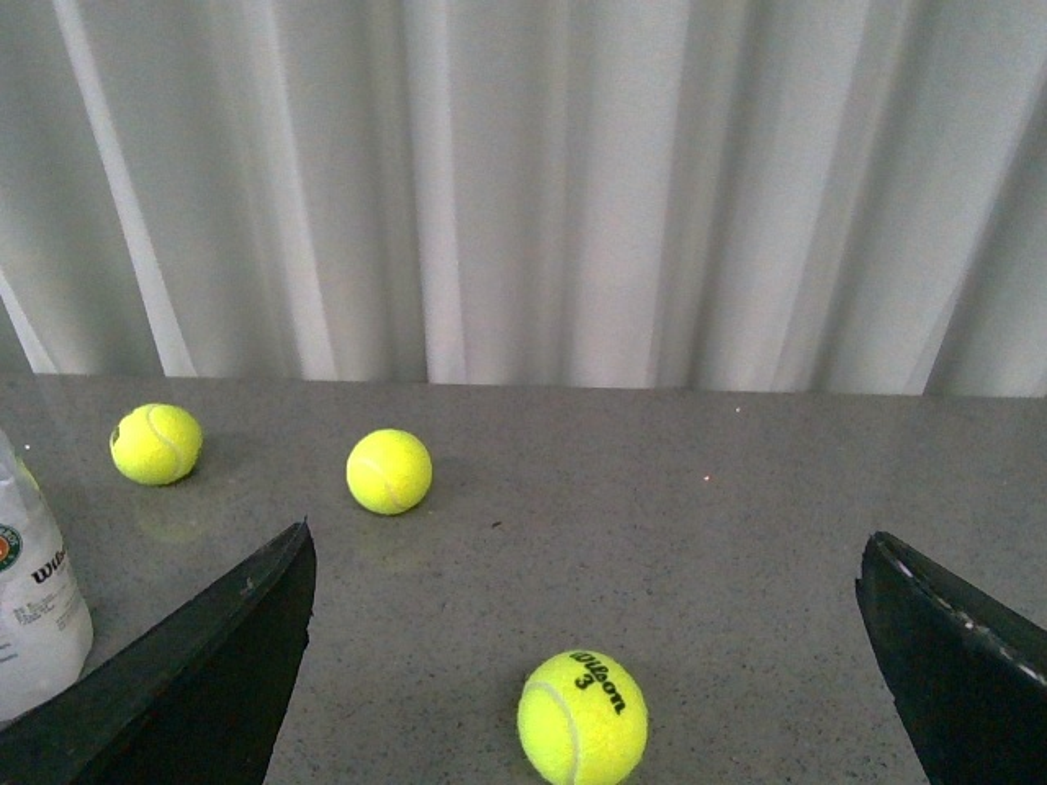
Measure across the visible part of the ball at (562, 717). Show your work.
Real span ≈ 6.5 cm
Endpoints: (517, 717), (647, 717)
Span in the image = 647 − 517 = 130 px
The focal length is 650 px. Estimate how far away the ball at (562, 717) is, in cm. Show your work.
Distance from the camera = focal length × real span ÷ span in the image = 650 × 6.5 ÷ 130 = 32.5 cm
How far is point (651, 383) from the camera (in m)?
0.724
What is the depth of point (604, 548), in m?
0.496
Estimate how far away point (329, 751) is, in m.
0.356
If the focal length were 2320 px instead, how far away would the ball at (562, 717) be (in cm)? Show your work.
Distance from the camera = focal length × real span ÷ span in the image = 2320 × 6.5 ÷ 130 = 116.0 cm
